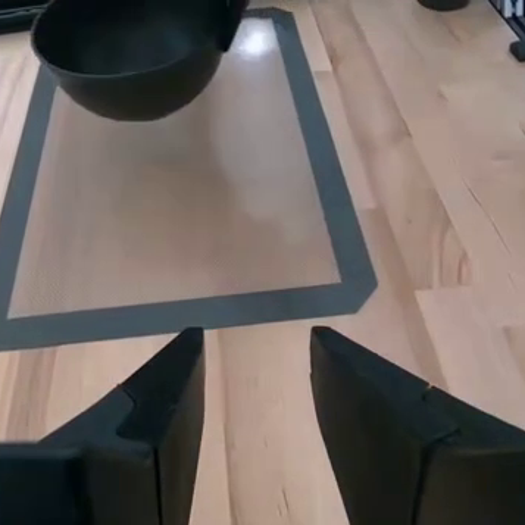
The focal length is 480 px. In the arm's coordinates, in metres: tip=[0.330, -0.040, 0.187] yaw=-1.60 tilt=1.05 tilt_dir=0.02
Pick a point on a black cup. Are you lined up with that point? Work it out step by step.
Black cup: pixel (130, 52)
Where the gripper would land if it went straight down: below the image
Gap right in the image: about -0.091 m
Gap up in the image: about 0.338 m
Image right, in the arm's axes = (cos(yaw), sin(yaw)) = (cos(-1.60), sin(-1.60)) = (-0.029, -1.000)
Image up, in the arm's axes = (-sin(yaw), cos(yaw)) = (1.000, -0.029)
Move = gap right * image right + gap up * image up = -0.091 * (-0.029, -1.000) + 0.338 * (1.000, -0.029) = (0.341, 0.081) m
Goal = tip + move = (0.330, -0.040) + (0.341, 0.081) = (0.671, 0.041) m
Distance to move = sqrt(0.341^2 + 0.081^2) = 0.350 m
Lined up (within 0.02 m)? 0.350 >= 0.02, so no
